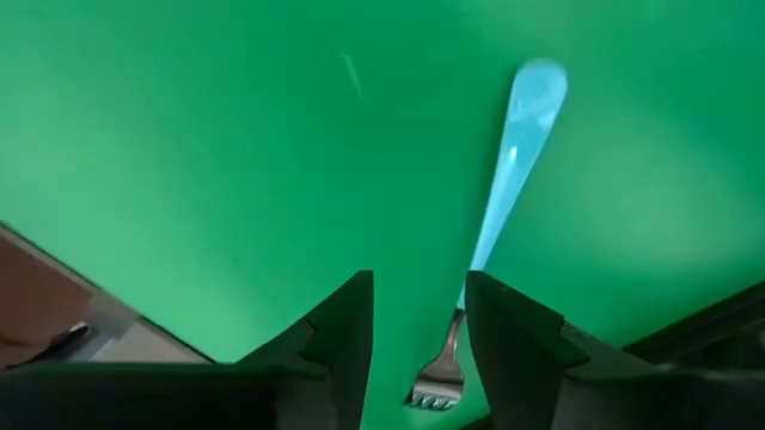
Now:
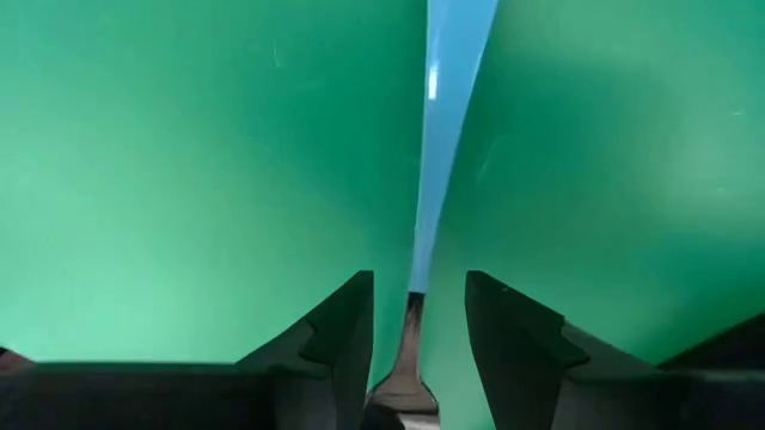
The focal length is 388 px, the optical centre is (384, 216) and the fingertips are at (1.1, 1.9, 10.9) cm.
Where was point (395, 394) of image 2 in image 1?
[437, 368]
